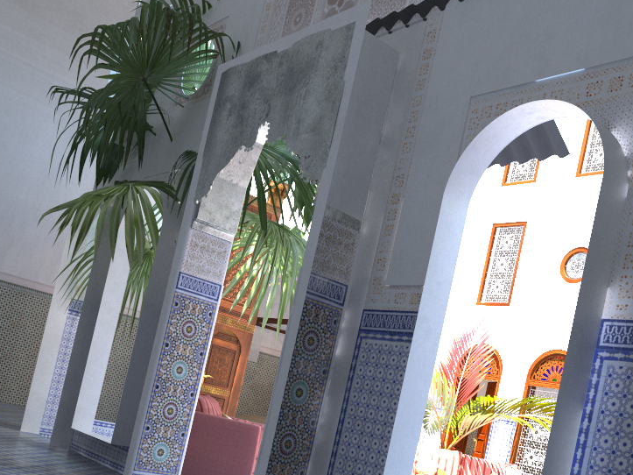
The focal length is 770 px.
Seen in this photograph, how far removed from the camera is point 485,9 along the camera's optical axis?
336 cm

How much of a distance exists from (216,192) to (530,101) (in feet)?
6.11

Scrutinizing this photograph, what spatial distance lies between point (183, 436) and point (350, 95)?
1.99 metres

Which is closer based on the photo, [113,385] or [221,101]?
[221,101]

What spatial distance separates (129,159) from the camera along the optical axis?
5.87 m

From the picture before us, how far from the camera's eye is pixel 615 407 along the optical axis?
233 centimetres

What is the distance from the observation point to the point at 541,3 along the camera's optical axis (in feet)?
10.3

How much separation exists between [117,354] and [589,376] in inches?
300

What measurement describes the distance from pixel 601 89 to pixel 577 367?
3.24ft

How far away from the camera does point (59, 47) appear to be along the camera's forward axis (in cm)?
904

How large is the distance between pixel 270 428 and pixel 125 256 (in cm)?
256

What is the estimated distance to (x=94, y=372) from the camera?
5102mm

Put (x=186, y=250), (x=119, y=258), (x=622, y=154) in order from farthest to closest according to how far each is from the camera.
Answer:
1. (x=119, y=258)
2. (x=186, y=250)
3. (x=622, y=154)

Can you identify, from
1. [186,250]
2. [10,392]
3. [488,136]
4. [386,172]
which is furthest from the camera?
[10,392]

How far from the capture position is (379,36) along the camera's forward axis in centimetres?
390

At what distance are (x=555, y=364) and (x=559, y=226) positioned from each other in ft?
4.91

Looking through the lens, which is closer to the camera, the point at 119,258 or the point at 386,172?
the point at 386,172

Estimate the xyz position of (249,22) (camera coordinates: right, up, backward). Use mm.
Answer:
(-418, 1290, -4966)

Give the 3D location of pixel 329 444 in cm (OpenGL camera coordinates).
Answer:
(6, -89, -324)

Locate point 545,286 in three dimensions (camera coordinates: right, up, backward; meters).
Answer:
(2.42, -0.53, -8.29)

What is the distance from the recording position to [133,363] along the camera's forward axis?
181 inches

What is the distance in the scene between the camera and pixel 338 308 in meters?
3.43
